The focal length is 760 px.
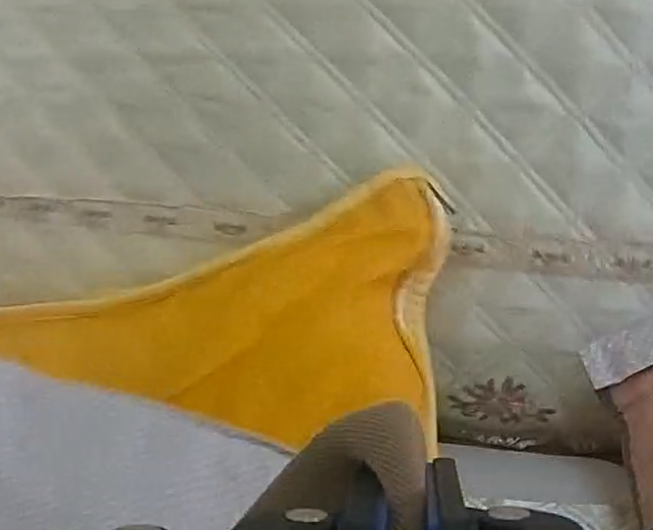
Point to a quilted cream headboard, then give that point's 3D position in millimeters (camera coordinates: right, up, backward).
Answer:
(513, 17), at (111, 152, -438)

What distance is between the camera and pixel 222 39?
19.62 inches

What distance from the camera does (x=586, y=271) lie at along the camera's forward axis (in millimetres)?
474

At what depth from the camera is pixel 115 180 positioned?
0.56 m

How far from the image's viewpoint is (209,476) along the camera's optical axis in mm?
341

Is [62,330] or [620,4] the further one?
[62,330]

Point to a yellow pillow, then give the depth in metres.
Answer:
(248,322), 0.449 metres

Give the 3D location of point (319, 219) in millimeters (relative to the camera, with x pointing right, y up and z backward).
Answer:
(-4, 29, -482)

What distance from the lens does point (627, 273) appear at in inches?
18.31

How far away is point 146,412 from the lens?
386 mm

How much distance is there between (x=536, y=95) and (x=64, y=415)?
33.2 cm

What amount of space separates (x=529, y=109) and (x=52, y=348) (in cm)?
35.4

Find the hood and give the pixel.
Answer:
[377, 444]

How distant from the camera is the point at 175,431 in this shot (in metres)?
0.37

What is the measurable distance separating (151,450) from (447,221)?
233 millimetres

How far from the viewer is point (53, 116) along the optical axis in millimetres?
561

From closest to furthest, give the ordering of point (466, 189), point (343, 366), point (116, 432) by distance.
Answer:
point (116, 432), point (343, 366), point (466, 189)

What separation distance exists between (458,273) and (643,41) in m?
0.19

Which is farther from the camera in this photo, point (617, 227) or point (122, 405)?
point (617, 227)

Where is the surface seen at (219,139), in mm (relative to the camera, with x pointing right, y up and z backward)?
(-76, 87, -524)
